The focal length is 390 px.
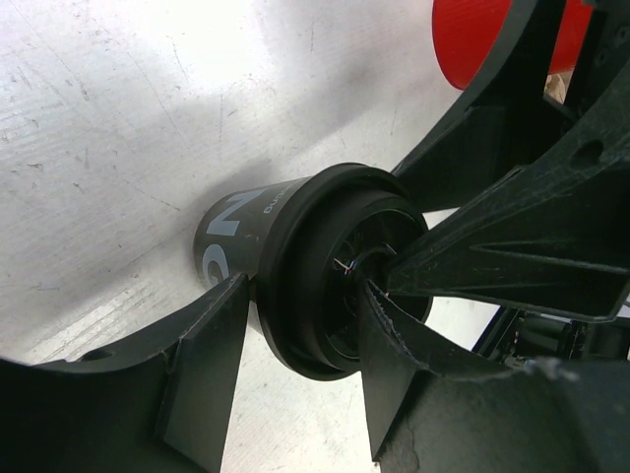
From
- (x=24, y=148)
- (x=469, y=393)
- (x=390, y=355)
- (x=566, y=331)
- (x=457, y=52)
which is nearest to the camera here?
(x=469, y=393)

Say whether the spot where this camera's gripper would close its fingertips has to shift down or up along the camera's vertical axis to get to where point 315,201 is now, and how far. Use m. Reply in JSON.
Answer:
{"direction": "up", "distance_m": 0.031}

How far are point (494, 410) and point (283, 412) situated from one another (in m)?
0.256

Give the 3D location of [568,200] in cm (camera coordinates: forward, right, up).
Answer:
(12.0, 8.0, 1.3)

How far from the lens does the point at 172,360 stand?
7.5 cm

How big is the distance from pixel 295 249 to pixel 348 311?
3.1 cm

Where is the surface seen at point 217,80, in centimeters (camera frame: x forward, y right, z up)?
(21.1, -5.3, 8.8)

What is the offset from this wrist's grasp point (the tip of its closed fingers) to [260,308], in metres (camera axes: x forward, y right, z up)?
(-0.011, -0.014, -0.007)

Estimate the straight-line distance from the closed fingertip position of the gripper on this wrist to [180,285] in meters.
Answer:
0.091

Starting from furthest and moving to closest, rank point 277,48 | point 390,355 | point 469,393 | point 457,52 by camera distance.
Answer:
point 457,52 > point 277,48 > point 390,355 > point 469,393

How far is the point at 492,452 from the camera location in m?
0.042

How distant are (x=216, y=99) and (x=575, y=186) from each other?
0.575 feet

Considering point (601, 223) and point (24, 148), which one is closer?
point (601, 223)

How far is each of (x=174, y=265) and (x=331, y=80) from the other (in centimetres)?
16.2

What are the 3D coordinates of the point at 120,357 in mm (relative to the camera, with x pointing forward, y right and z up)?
(71, -35, -21)

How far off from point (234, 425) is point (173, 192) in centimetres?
15.0

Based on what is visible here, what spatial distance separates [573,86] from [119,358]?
0.623ft

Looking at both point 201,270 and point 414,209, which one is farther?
point 201,270

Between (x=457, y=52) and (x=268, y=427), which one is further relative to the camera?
(x=457, y=52)

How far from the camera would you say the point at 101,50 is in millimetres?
173

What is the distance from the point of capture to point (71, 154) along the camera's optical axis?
0.170m

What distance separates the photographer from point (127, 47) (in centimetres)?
18.0

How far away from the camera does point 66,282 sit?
174 mm

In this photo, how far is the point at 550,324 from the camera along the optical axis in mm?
499

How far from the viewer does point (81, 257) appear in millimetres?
177

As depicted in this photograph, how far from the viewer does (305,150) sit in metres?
0.258

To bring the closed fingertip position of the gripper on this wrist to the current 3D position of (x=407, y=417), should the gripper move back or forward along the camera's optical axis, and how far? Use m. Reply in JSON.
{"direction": "back", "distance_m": 0.082}
